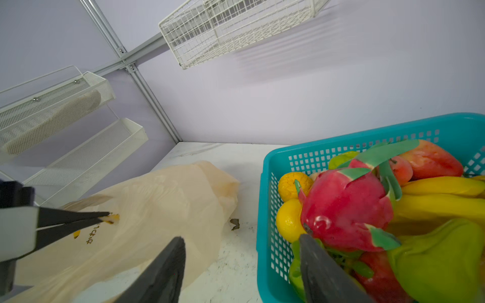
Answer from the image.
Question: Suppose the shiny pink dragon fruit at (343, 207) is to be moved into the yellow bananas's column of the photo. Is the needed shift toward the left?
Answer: no

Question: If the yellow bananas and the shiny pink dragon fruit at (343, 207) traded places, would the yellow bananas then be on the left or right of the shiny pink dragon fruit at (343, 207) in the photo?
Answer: left

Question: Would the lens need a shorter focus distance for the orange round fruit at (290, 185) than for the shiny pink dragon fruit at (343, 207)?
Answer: no

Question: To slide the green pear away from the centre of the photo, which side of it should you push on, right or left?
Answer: left

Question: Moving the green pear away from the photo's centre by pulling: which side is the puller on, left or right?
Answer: right

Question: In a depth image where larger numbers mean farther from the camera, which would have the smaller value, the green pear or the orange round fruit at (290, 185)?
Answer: the green pear

